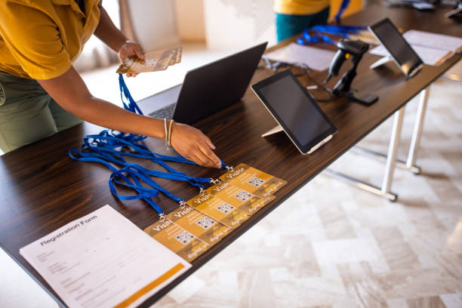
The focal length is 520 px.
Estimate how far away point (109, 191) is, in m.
1.188
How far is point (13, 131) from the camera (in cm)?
135.5
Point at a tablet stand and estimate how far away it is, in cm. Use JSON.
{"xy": [281, 129], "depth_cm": 133.9}
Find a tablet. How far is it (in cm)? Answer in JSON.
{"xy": [295, 111], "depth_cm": 133.1}
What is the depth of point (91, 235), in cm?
108.1
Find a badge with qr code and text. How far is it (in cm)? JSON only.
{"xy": [253, 180], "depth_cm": 120.7}
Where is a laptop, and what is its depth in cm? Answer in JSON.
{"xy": [206, 87], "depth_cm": 134.2}
